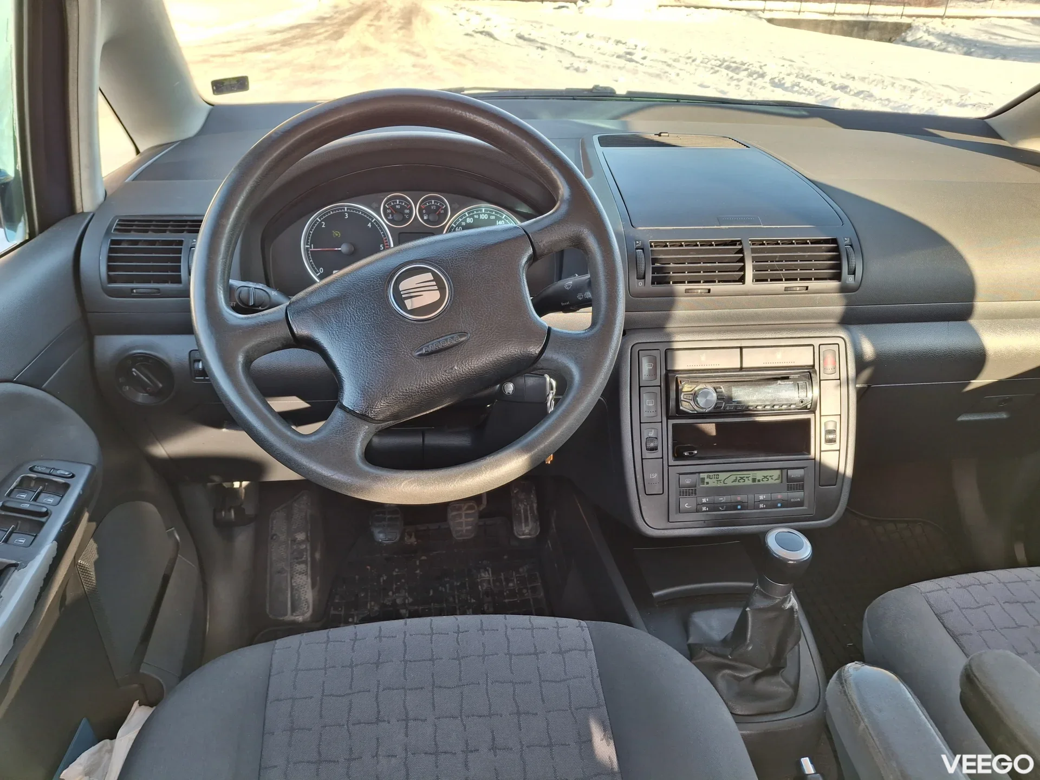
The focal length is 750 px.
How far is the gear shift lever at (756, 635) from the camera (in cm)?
84.8
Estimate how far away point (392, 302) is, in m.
0.646
